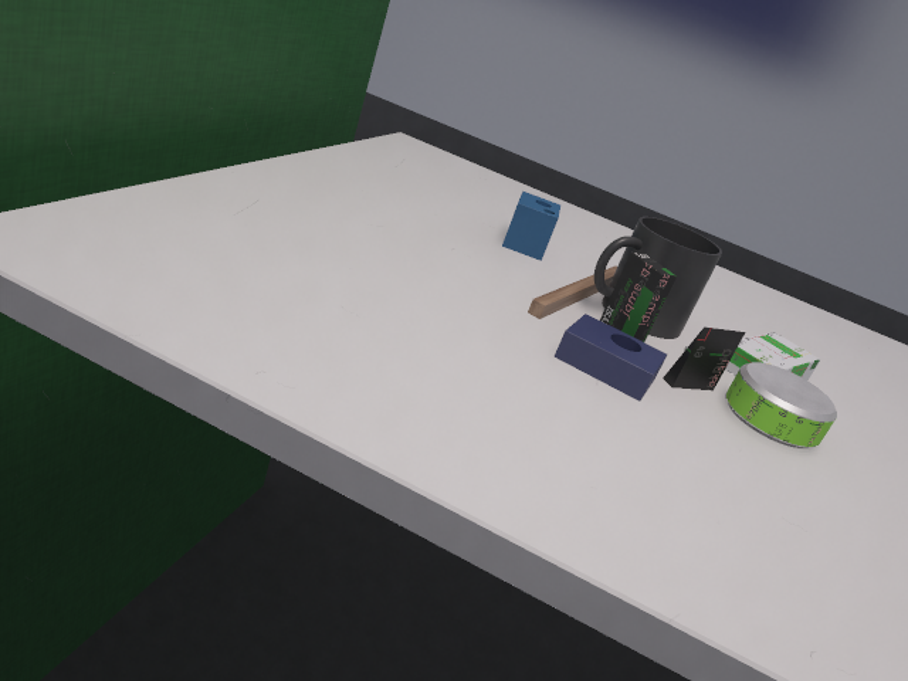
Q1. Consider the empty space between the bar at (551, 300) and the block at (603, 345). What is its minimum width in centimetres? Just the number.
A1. 3.7

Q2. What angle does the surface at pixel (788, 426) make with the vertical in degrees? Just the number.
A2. 0

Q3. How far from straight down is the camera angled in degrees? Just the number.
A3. 64

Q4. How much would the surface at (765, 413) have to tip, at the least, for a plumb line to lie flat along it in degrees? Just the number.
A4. 0

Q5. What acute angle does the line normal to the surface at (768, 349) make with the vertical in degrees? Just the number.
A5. 0

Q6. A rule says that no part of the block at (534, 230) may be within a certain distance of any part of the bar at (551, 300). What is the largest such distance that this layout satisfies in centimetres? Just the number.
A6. 6.1

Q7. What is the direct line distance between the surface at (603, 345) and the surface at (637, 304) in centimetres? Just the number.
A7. 6.7

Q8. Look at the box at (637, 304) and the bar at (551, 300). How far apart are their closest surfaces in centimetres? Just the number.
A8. 4.2

